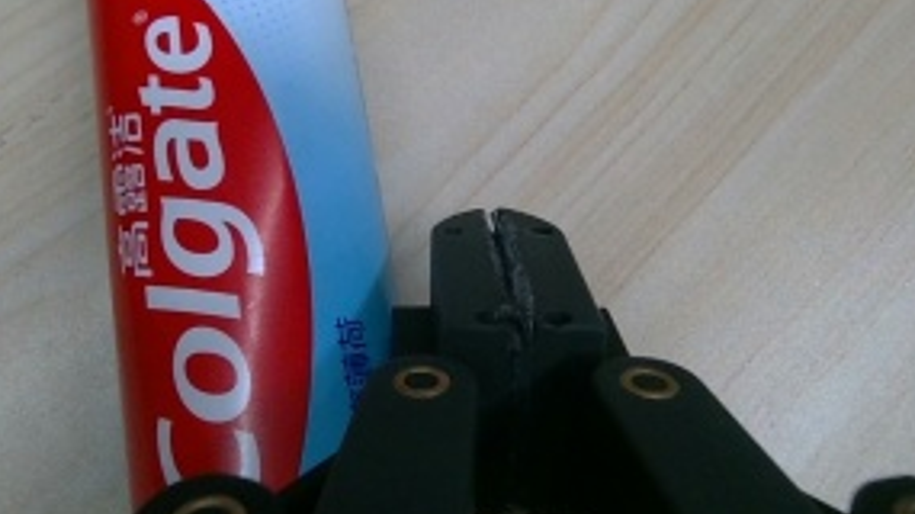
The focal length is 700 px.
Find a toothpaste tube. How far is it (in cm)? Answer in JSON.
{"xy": [248, 236], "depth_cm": 10.4}
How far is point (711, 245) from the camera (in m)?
0.133
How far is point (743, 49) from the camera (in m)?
0.148
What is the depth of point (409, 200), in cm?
13.0
